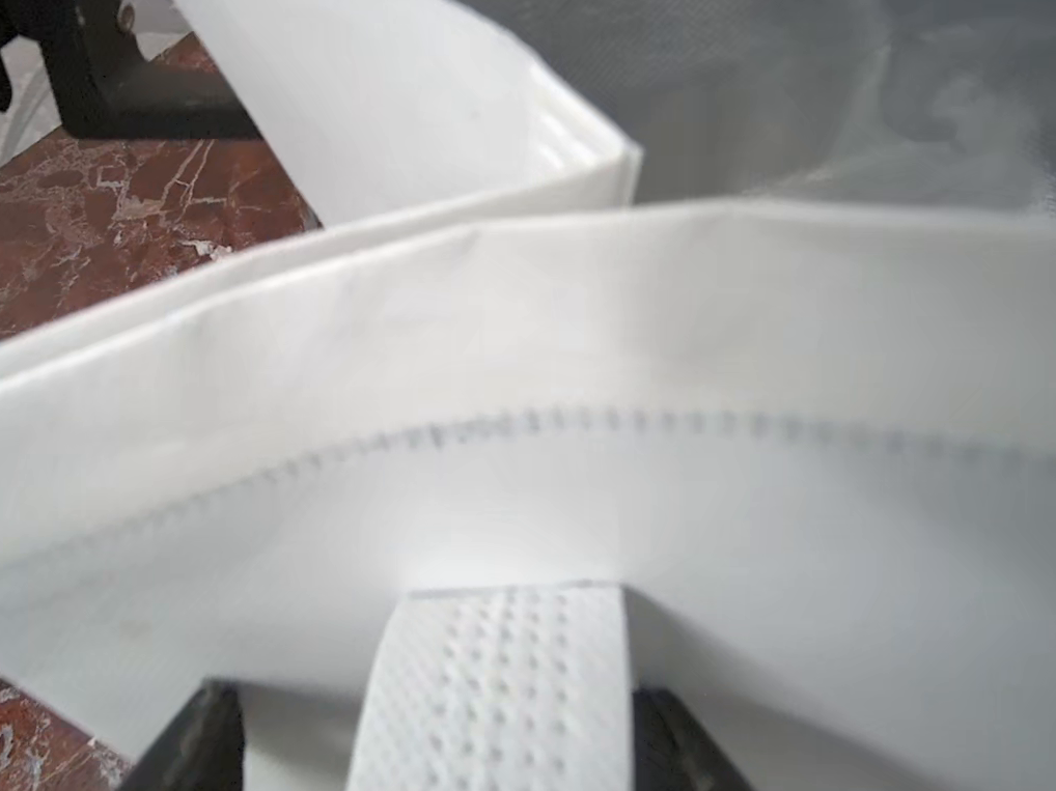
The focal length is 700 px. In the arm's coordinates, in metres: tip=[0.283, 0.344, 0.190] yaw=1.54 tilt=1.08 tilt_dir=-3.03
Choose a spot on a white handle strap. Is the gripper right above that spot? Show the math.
White handle strap: at (487, 745)
Where the gripper would land: (433, 717)
Offset right in the picture ≈ 0.012 m
Offset up in the picture ≈ -0.006 m
Picture right, in the arm's axes = (cos(yaw), sin(yaw)) = (cos(1.54), sin(1.54)) = (0.031, 1.000)
Picture up, in the arm's axes = (-sin(yaw), cos(yaw)) = (-1.000, 0.031)
Move = offset right × picture right + offset up × picture up = 0.012 × (0.031, 1.000) + (-0.006) × (-1.000, 0.031) = (0.006, 0.012) m
New position = tip + move = (0.283, 0.344) + (0.006, 0.012) = (0.289, 0.356) m
Length of the move = √(0.006² + 0.012²) = 0.013 m
Lined up (within 0.02 m)? 0.013 < 0.02, so yes
